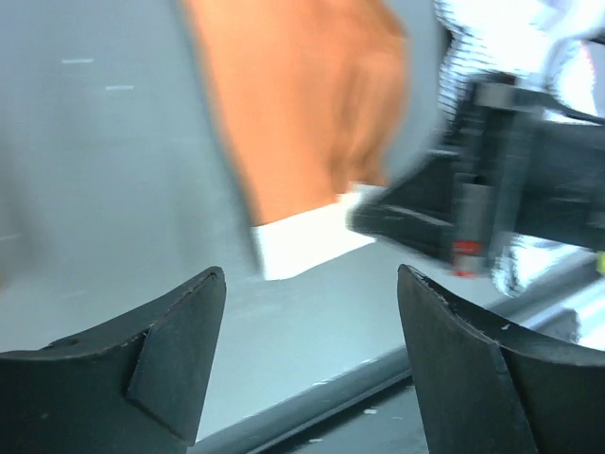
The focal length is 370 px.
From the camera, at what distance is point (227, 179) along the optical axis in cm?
22.6

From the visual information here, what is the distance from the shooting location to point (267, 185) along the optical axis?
22.5cm

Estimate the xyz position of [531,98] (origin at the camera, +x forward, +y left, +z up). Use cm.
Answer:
(15.3, -9.4, 5.4)

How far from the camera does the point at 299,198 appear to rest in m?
0.235

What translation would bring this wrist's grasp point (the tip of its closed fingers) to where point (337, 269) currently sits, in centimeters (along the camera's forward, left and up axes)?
(12.4, -2.1, -1.1)

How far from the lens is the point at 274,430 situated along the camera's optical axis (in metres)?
0.264

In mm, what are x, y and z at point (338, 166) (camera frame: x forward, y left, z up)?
(248, -21, 41)

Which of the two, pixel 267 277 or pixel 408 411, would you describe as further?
pixel 408 411

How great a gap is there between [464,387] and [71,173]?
19.6 cm

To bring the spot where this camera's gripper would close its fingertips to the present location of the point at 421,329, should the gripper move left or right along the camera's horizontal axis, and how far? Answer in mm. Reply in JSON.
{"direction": "right", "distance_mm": 35}

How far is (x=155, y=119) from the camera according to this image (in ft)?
0.667

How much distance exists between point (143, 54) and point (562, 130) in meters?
0.213

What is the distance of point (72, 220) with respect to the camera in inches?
7.34

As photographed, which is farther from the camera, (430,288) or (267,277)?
(267,277)

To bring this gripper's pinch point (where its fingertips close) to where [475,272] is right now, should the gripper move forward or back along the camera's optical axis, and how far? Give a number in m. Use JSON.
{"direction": "forward", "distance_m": 0.033}

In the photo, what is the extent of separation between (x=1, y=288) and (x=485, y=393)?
0.207 m

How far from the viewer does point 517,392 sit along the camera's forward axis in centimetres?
6.2

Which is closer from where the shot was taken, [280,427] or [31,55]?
[31,55]

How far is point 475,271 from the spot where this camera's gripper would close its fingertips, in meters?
0.089

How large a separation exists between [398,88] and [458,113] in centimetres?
8.1

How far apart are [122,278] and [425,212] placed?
175mm

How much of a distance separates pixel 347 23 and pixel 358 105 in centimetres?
6.0

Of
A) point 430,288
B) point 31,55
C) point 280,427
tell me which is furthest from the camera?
point 280,427

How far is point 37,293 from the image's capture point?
181mm

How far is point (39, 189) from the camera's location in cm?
17.9

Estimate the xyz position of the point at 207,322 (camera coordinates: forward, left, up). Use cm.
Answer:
(12.5, 3.4, -3.2)

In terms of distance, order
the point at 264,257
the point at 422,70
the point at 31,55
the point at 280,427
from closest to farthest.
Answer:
1. the point at 31,55
2. the point at 264,257
3. the point at 280,427
4. the point at 422,70
